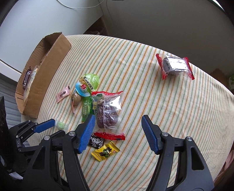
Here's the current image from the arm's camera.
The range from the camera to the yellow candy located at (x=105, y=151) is 12.8 centimeters.
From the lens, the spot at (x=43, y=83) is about 18.1 centimeters away.
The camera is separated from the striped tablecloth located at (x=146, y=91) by 15.6 centimeters.
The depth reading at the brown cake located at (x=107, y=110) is 13.5 centimeters.
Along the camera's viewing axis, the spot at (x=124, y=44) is 19.4 centimeters out.
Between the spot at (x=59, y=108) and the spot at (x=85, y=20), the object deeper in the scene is the spot at (x=85, y=20).
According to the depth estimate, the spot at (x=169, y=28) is 36.5 centimeters from the camera.
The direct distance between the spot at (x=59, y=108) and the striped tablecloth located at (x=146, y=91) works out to 19.5 centimeters.
